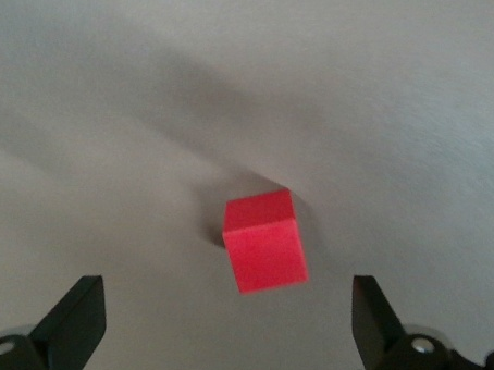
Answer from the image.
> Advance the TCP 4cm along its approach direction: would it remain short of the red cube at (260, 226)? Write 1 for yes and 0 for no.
0
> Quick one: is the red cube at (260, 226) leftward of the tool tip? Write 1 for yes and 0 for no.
0
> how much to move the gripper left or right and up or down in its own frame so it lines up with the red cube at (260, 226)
right 1.2cm, up 2.5cm
